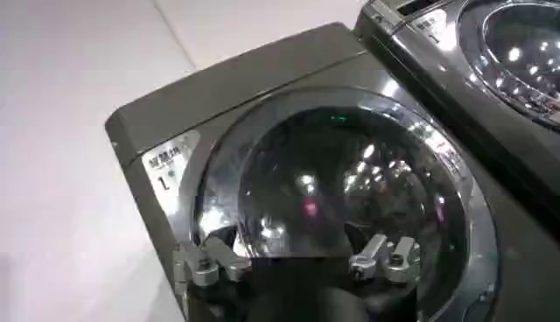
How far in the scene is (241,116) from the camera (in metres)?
0.59

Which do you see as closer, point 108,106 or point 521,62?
point 521,62

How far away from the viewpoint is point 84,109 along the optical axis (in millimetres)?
1372

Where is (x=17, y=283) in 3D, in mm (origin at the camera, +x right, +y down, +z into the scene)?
(-958, 430, 1046)

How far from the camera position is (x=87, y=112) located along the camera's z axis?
136.7cm

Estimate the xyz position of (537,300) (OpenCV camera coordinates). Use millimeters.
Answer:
(459, 243, 515)

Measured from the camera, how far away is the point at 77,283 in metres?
1.06

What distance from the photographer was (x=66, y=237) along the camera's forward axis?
112.6 centimetres

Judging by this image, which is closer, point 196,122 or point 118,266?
point 196,122

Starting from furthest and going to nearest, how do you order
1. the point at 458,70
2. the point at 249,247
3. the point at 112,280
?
the point at 112,280 > the point at 458,70 > the point at 249,247

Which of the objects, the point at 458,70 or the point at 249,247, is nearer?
the point at 249,247

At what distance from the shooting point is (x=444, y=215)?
0.54 metres

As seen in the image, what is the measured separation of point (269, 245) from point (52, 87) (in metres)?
1.50

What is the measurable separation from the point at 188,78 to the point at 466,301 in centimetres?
68.3

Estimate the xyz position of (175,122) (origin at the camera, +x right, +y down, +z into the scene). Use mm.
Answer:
(-217, -86, 594)

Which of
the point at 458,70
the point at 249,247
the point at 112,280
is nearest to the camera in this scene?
the point at 249,247

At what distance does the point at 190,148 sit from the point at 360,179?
0.35 metres

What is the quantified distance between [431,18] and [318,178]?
0.58 m

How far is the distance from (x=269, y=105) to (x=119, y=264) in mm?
933

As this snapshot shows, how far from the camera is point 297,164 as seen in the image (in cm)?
60.2

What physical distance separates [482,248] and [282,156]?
1.285 feet

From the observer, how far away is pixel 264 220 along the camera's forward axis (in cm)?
55.5

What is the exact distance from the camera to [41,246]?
1104 mm
